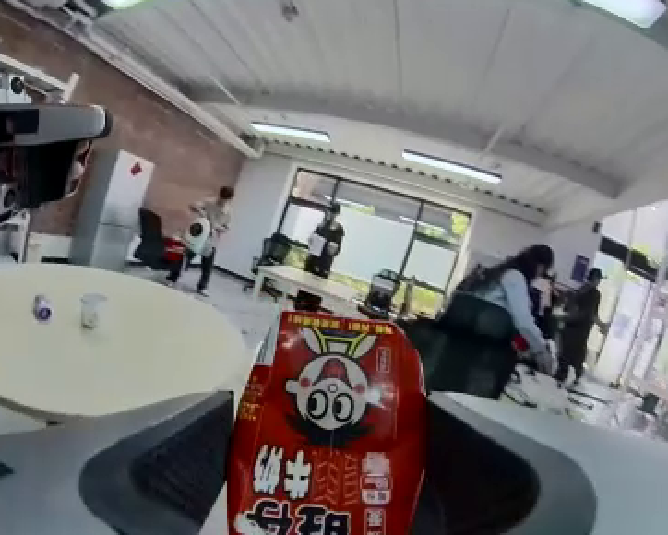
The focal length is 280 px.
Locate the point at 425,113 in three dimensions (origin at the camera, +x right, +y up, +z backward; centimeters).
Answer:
(101.4, 168.4, -276.5)

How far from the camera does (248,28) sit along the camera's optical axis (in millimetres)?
2041

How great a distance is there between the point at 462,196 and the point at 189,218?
16.351 ft

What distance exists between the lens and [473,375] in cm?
103.4

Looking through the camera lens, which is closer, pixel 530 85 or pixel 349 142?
pixel 530 85

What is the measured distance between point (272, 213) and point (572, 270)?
19.108 ft

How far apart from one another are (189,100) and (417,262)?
14.979ft

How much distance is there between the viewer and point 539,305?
426.2cm

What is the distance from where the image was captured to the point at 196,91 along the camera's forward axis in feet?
11.769

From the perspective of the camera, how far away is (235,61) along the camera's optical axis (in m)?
2.651

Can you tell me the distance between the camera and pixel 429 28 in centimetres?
158.4

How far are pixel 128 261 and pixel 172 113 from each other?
2.360 meters

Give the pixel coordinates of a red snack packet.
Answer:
[327, 447]

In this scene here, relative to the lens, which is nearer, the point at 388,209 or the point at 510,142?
the point at 510,142

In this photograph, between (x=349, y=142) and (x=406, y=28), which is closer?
(x=406, y=28)

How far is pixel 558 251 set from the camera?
14.038ft

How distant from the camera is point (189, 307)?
44.64 inches

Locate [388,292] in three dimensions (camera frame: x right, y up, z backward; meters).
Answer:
(0.929, -0.429, -4.734)
